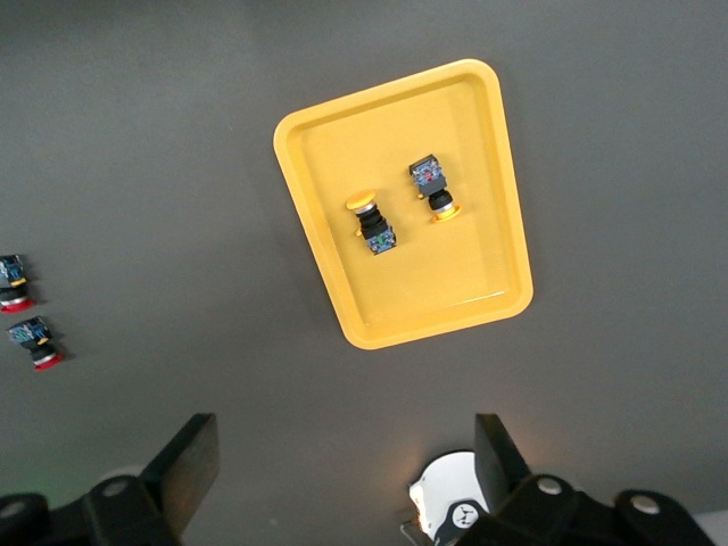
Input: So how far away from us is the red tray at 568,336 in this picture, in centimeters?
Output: not in view
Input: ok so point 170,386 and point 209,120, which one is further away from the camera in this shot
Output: point 170,386
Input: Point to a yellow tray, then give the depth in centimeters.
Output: 331,274, 59.0 centimeters
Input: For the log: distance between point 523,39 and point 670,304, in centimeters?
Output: approximately 42.0 centimeters
